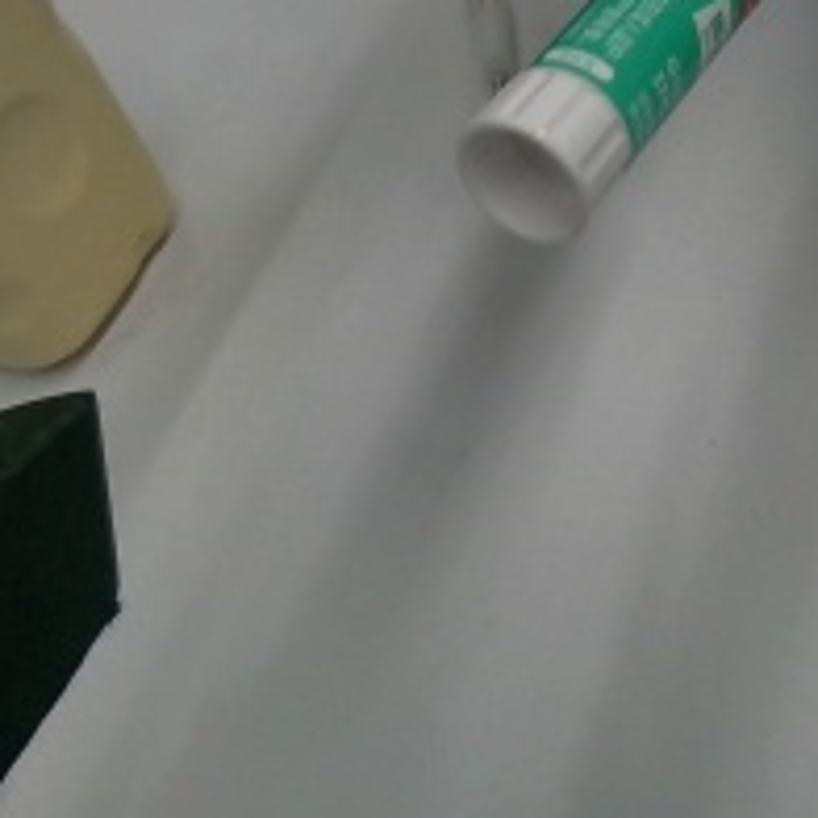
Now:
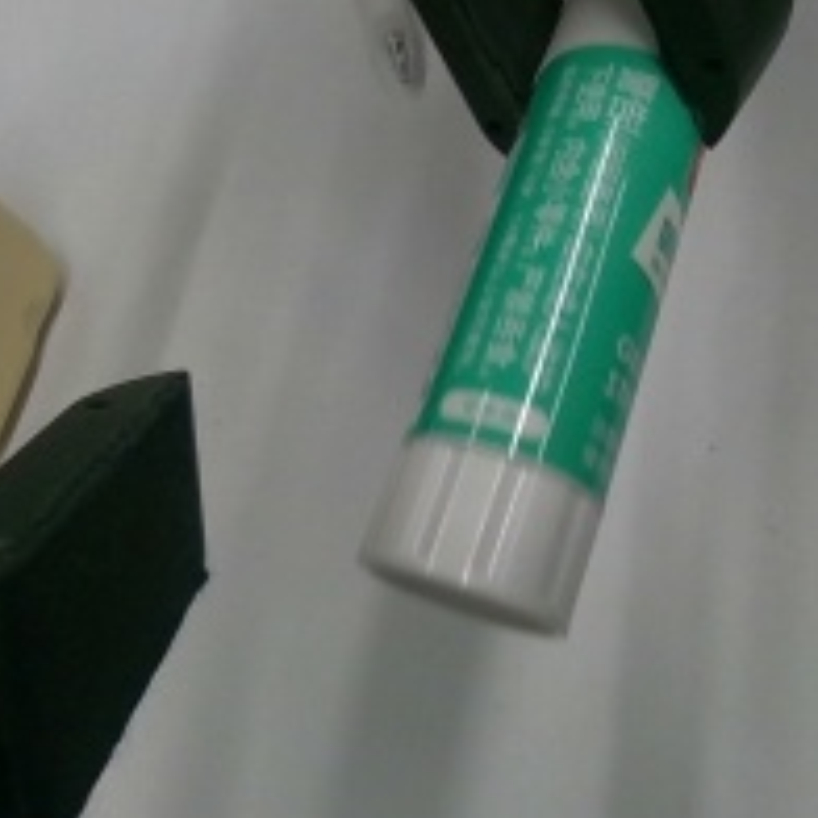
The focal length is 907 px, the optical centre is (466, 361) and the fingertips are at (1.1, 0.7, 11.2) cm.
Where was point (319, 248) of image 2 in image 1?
[401, 234]
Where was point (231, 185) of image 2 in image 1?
[335, 172]
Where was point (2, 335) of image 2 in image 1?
[117, 249]
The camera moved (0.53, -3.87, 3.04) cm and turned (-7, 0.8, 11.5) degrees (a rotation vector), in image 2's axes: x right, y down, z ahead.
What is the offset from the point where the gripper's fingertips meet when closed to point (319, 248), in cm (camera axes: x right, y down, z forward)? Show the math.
Same point in image 1: (401, 234)
Lens distortion: small
Corrected for the turn = (401, 234) rotated by (7, -0.8, -11.5) degrees = (351, 136)
Shift in y = 136 - 248 = -112 px
Pixels from centre = 136 - 361 = -225 px
Depth = (focal length * move down - pixels from centre * move ahead) / shift = (907 * (-3.87) - (-225) * 3.04) / (-112) = (-3510.09 - (-684)) / (-112) = -2826.09 / (-112) = 25.2 cm
Right of the camera = (x - centre x) * depth / focal length = (319 - 466) * 25.2 / 907 = -4.1 cm
Down from the camera = (y - centre y) * depth / focal length = (248 - 361) * 25.2 / 907 = -3.1 cm
From the fingertips = (right, down, depth) - fingertips = (-4.1, -3.1, 25.2) - (1.1, 0.7, 11.2) = (-5.2, -3.8, 14.0) cm
If I closed now, would that point be between the fingertips? no
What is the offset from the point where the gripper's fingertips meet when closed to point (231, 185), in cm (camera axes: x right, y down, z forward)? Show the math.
Same point in image 1: (335, 172)
Lens distortion: small
Corrected for the turn = (335, 172) rotated by (7, -0.8, -11.5) degrees = (270, 86)
Shift in y = 86 - 185 = -99 px
Pixels from centre = 86 - 361 = -275 px
Depth = (focal length * move down - pixels from centre * move ahead) / shift = (907 * (-3.87) - (-275) * 3.04) / (-99) = (-3510.09 - (-836)) / (-99) = -2674.09 / (-99) = 27.0 cm
Right of the camera = (x - centre x) * depth / focal length = (231 - 466) * 27.0 / 907 = -7.0 cm
Down from the camera = (y - centre y) * depth / focal length = (185 - 361) * 27.0 / 907 = -5.2 cm
From the fingertips = (right, down, depth) - fingertips = (-7.0, -5.2, 27.0) - (1.1, 0.7, 11.2) = (-8.1, -5.9, 15.8) cm
If I closed now, would that point be between the fingertips? no
